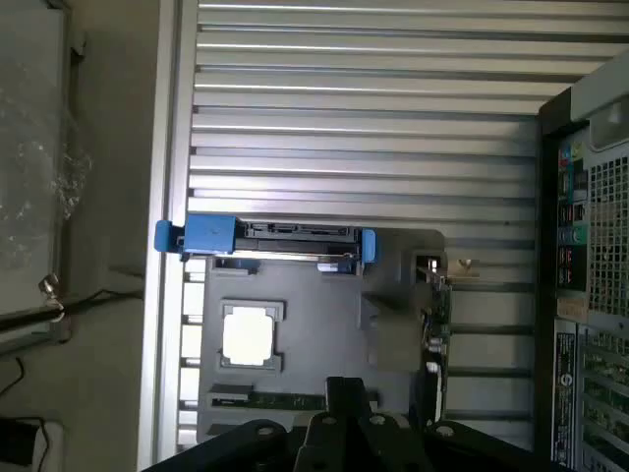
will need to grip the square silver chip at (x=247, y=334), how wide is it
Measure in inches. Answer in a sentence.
The square silver chip at (x=247, y=334) is roughly 1.8 inches across.
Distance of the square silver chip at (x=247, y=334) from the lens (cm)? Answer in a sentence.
Seen from the camera, the square silver chip at (x=247, y=334) lies at a depth of 33.9 centimetres.
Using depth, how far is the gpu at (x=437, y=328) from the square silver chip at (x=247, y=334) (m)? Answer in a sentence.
Measured in 3D, the distance from the gpu at (x=437, y=328) to the square silver chip at (x=247, y=334) is 0.160 metres.
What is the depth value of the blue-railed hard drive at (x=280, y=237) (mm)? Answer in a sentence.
The depth of the blue-railed hard drive at (x=280, y=237) is 208 millimetres.
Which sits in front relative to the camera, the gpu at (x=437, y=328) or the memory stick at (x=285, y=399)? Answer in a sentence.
Of the gpu at (x=437, y=328) and the memory stick at (x=285, y=399), the shallower in depth is the gpu.
